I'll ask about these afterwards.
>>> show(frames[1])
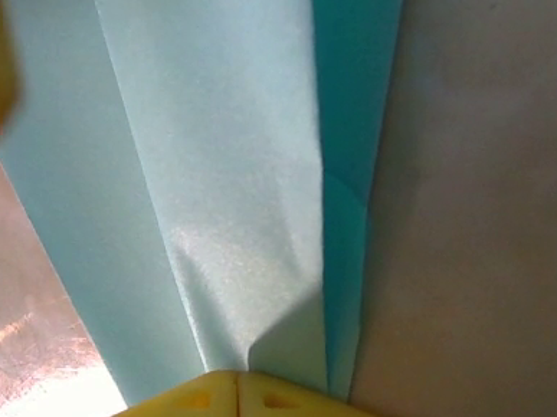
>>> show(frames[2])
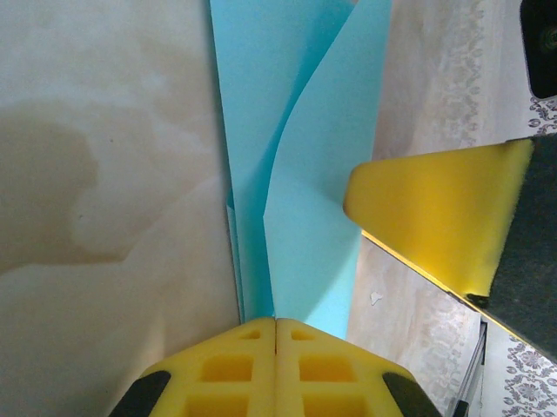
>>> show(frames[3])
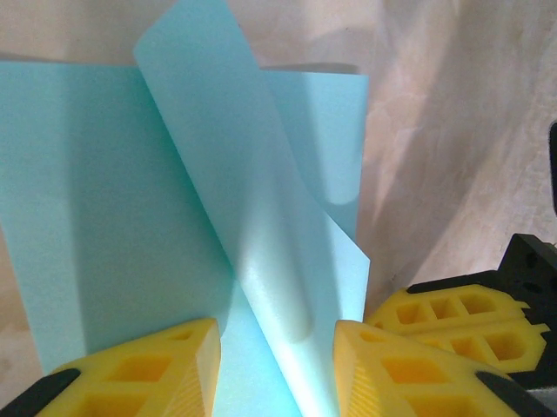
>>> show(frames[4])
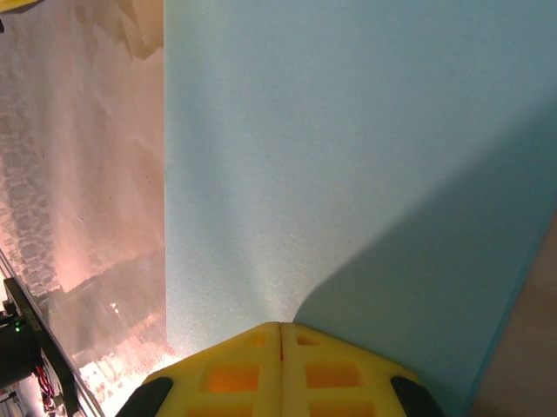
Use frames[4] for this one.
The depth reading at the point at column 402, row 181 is 6.1 cm.
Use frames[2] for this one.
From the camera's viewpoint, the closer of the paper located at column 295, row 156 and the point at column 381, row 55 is the paper located at column 295, row 156.
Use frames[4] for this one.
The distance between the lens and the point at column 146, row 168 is 12.4 cm.
